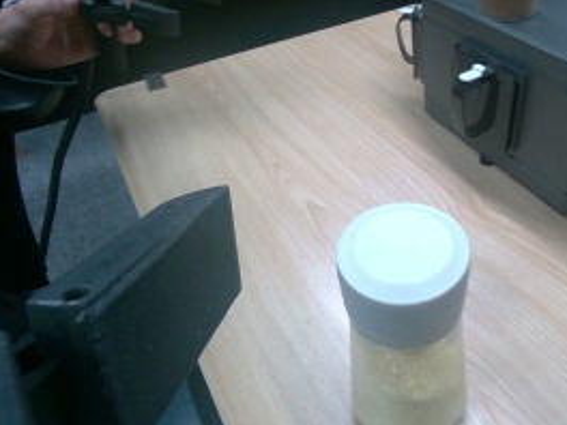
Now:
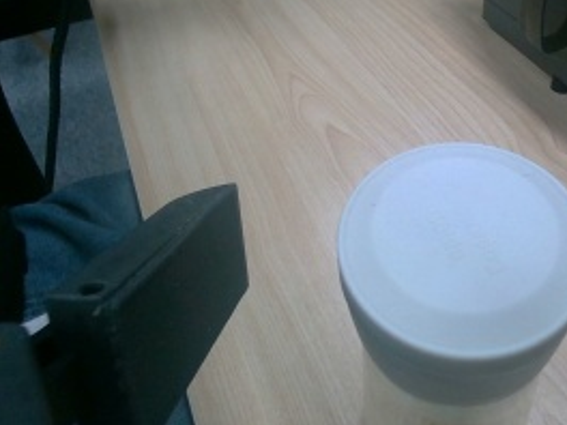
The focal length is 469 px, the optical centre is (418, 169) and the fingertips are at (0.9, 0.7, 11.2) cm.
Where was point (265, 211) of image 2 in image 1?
[264, 270]
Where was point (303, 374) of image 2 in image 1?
[305, 385]
